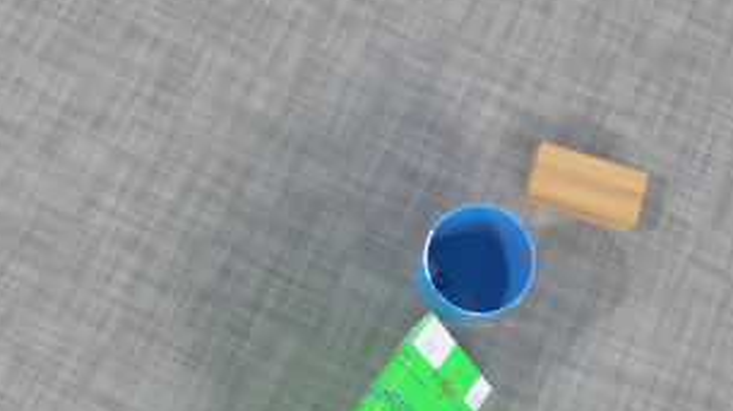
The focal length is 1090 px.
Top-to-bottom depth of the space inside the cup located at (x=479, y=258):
75 mm
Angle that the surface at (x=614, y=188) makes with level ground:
0°
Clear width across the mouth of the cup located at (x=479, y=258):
51 mm
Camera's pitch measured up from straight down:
10°
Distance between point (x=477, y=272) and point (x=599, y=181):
83 mm
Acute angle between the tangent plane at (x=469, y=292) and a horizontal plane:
0°
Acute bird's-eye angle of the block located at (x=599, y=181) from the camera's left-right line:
17°
